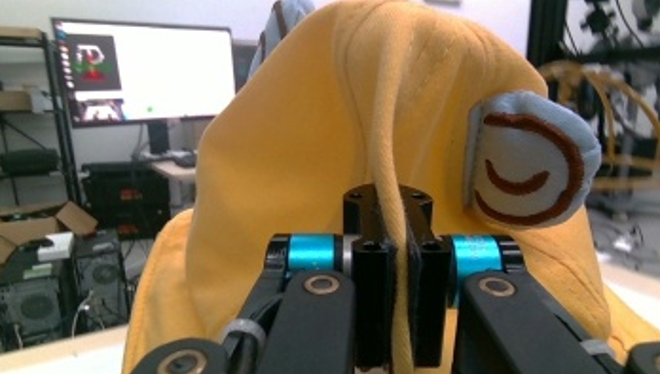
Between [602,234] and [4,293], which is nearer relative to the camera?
[4,293]

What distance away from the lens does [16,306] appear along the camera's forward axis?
125.7cm

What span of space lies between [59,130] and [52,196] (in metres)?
0.447

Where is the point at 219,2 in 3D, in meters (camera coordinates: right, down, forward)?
(-0.728, -1.209, 2.767)

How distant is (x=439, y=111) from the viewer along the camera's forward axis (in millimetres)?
134

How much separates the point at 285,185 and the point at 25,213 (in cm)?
267.1

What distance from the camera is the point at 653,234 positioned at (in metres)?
2.773

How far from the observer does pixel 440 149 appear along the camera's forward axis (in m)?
0.146

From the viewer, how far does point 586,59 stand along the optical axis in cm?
116.5

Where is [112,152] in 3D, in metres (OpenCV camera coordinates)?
(-1.494, -0.234, 2.885)

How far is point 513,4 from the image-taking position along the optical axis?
3.399m

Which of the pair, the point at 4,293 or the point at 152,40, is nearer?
the point at 4,293

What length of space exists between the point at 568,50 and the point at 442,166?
1.270 m

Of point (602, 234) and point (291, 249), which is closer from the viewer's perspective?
point (291, 249)

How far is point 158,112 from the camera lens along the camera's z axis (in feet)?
5.388

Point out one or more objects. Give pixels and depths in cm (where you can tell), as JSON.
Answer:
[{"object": "brown swirl", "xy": [528, 164]}, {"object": "hat", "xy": [359, 116], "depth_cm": 13.7}]

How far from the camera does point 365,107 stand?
0.131 meters

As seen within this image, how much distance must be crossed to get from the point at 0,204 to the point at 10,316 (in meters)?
1.770
